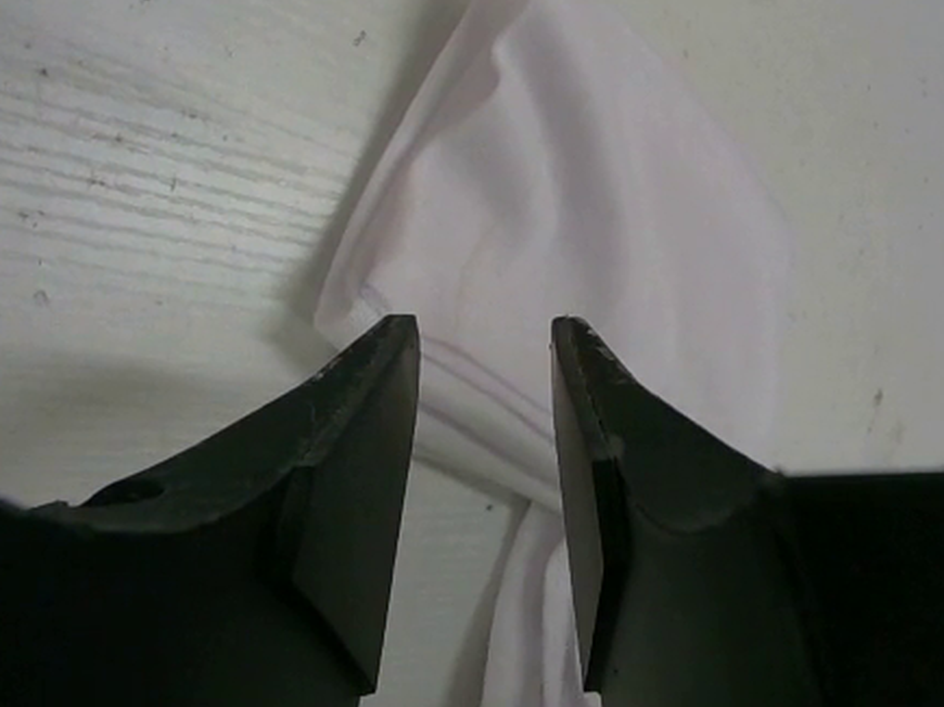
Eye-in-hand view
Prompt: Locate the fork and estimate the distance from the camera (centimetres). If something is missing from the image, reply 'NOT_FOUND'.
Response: NOT_FOUND

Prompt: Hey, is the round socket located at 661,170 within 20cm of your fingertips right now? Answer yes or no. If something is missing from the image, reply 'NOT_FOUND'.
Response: NOT_FOUND

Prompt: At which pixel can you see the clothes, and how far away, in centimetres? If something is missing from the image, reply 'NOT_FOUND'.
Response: 589,189, 24.5cm

